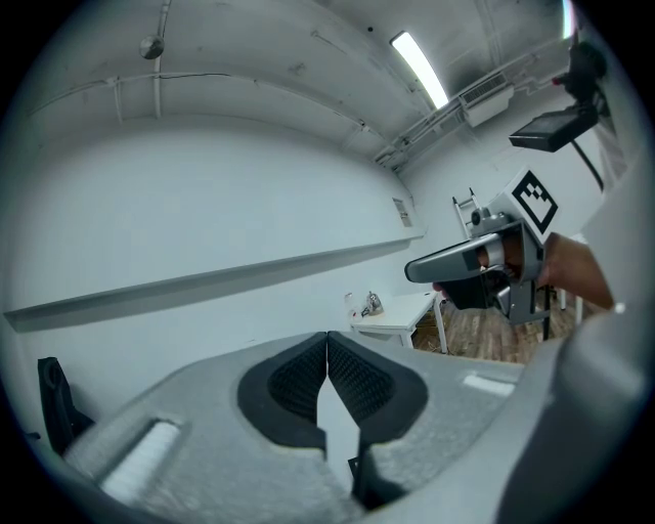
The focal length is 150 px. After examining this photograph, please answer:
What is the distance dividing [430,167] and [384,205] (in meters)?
1.572

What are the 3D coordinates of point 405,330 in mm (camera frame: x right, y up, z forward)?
(566, -504, 970)

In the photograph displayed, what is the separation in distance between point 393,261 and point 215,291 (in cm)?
205.0

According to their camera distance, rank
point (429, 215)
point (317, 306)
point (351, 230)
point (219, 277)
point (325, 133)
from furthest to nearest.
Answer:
point (429, 215) → point (325, 133) → point (351, 230) → point (317, 306) → point (219, 277)

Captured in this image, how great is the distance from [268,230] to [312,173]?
87.2 centimetres

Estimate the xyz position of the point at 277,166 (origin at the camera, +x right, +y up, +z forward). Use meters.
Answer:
(-0.458, 0.887, 1.306)

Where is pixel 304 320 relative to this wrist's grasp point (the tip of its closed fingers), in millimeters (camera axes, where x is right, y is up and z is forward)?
(-180, -438, 1063)

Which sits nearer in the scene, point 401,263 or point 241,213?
point 241,213

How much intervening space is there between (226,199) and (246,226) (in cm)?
26.8

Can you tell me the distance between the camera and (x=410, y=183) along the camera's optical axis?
2.816 metres

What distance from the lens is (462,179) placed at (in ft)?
6.654

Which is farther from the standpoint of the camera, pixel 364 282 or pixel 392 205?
pixel 392 205

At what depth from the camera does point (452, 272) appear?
120 mm

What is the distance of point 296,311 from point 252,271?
1.486ft

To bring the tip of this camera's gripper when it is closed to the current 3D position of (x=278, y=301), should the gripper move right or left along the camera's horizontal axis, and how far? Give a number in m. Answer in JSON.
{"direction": "left", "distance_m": 0.363}

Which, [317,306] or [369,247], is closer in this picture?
[317,306]

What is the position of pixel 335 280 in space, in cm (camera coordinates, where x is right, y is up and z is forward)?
(8.5, -20.4, 143.6)

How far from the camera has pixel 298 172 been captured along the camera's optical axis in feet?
4.658

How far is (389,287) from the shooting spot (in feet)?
6.077

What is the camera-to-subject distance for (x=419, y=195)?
273.6 centimetres

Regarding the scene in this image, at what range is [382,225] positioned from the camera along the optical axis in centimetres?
194.0

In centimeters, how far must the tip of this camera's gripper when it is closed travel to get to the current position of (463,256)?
12.9

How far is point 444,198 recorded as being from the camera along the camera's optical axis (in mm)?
2351

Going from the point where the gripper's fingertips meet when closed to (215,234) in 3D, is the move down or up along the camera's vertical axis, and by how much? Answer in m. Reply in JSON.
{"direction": "up", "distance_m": 0.214}

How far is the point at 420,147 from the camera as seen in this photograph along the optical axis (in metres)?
2.405

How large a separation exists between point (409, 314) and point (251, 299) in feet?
4.020

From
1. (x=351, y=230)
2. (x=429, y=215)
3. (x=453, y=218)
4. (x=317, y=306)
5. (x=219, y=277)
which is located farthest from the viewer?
(x=429, y=215)
